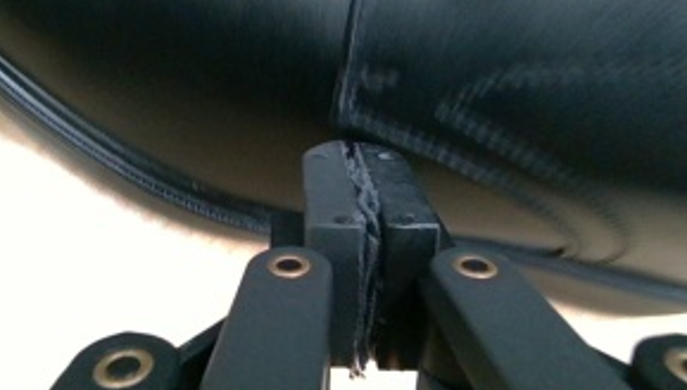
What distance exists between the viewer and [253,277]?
0.07m

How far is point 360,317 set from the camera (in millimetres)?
82

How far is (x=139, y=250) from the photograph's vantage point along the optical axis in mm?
130

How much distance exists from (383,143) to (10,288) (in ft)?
0.31

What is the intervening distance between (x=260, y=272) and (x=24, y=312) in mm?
81

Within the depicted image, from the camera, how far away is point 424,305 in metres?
0.08

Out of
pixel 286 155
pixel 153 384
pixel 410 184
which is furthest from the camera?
pixel 286 155

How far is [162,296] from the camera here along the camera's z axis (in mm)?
129

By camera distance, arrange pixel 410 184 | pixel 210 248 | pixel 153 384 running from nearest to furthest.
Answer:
pixel 153 384
pixel 410 184
pixel 210 248

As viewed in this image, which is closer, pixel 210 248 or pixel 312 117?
pixel 312 117

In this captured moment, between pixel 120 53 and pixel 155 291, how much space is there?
0.06 metres

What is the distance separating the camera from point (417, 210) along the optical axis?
3.23 inches

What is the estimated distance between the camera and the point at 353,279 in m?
0.08

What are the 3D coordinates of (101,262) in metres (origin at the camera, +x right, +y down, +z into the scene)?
(-0.061, 0.017, 0.125)

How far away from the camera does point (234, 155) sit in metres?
0.12

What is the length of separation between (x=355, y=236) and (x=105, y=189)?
8.4cm

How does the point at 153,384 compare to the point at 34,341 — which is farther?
the point at 34,341

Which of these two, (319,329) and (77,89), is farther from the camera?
(77,89)

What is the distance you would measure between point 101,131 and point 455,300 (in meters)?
0.10

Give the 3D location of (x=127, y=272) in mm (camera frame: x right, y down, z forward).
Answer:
(-55, 20, 127)

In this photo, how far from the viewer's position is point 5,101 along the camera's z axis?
119mm

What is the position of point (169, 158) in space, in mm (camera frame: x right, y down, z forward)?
(-45, -9, 128)

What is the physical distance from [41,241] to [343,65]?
0.284 ft
